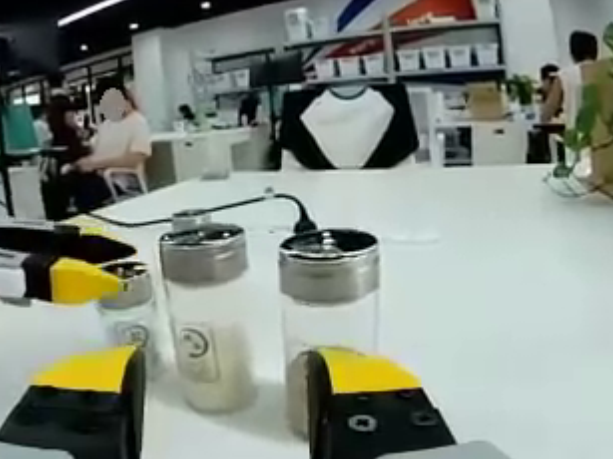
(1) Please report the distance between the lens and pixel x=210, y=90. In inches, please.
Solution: Around 208.3 in.
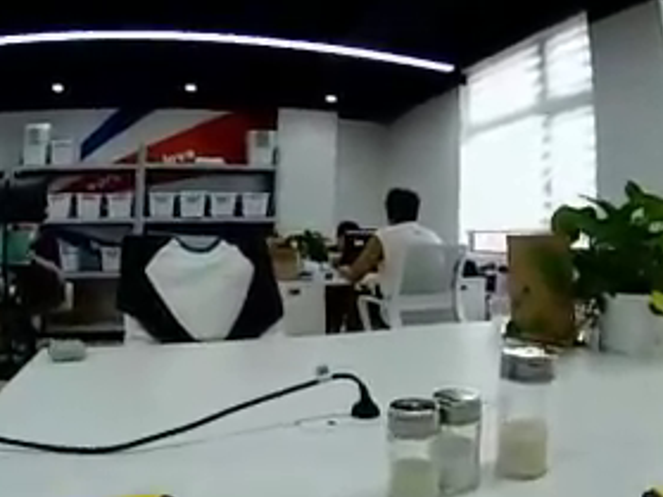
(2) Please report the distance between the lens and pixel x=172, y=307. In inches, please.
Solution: Around 49.4 in.
